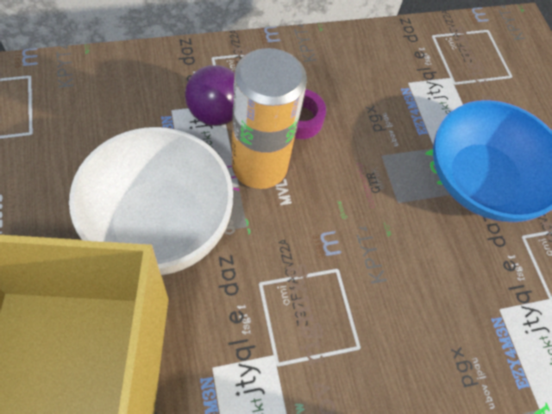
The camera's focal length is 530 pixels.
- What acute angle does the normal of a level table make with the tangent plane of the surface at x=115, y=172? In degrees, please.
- around 31 degrees
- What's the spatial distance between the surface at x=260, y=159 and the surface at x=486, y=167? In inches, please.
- around 9 inches
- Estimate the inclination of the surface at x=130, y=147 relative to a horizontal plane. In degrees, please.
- around 78 degrees
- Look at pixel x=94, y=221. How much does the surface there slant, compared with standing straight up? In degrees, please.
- around 34 degrees
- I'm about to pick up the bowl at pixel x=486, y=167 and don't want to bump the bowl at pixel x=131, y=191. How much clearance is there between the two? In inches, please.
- around 7 inches
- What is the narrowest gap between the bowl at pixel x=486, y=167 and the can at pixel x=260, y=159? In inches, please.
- around 5 inches
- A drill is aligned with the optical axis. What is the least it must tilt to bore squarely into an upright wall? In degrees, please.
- around 63 degrees
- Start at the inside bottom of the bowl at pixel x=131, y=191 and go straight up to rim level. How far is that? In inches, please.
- around 2 inches
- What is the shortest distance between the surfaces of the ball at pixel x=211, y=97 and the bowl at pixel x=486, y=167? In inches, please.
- around 7 inches
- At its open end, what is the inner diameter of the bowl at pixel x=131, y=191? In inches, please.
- around 5 inches
